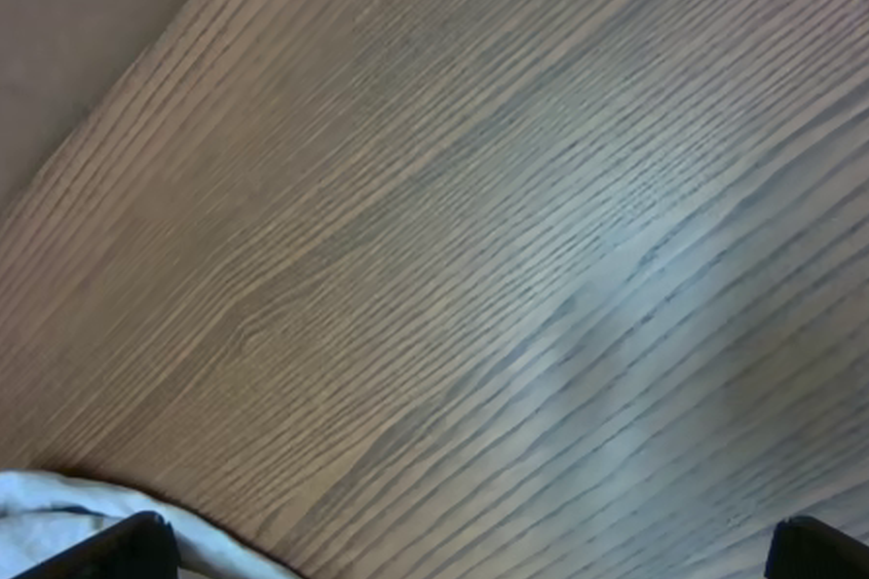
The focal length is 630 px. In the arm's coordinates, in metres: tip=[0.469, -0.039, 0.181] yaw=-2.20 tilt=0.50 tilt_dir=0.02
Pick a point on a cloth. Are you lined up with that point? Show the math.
Cloth: pixel (24, 513)
Spot straight below the gripper: (609, 386)
Gap right in the picture: about -0.335 m
Gap up in the picture: about -0.093 m
Picture right, in the arm's axes = (cos(yaw), sin(yaw)) = (cos(-2.20), sin(-2.20)) = (-0.589, -0.808)
Picture up, in the arm's axes = (-sin(yaw), cos(yaw)) = (0.808, -0.589)
Move = gap right * picture right + gap up * picture up = -0.335 * (-0.589, -0.808) + (-0.093) * (0.808, -0.589) = (0.122, 0.325) m
New position = tip + move = (0.469, -0.039) + (0.122, 0.325) = (0.591, 0.286) m
Length of the move = sqrt(0.122^2 + 0.325^2) = 0.347 m
Lined up (within 0.02 m)? 0.347 >= 0.02, so no
